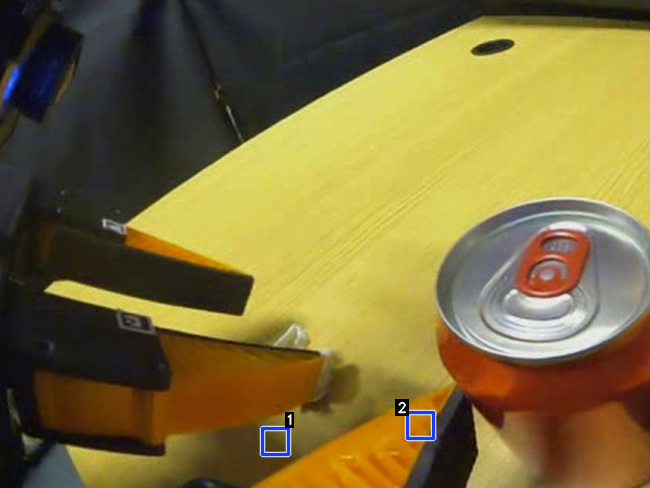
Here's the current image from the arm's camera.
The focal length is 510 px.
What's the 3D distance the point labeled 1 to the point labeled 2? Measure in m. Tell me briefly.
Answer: It comes to 0.133 meters.
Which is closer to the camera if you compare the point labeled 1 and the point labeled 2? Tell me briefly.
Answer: Closer: the point labeled 2
